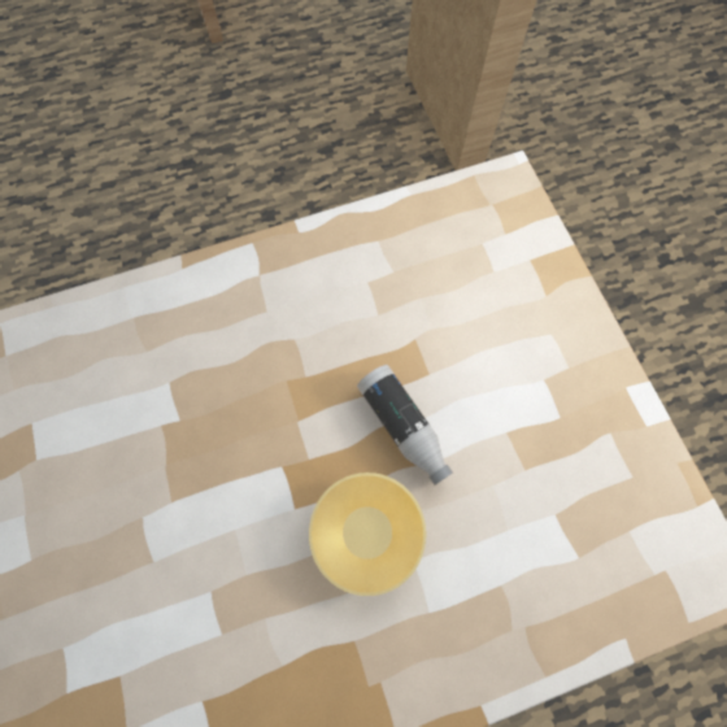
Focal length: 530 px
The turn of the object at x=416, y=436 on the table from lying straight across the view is 57°.
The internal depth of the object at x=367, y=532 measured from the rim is 1.5 inches.
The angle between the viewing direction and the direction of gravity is 18°.
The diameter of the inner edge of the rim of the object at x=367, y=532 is 5.4 inches.
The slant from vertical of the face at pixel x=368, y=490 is 44°.
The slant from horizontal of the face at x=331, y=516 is 46°.
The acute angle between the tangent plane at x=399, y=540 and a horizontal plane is 44°.
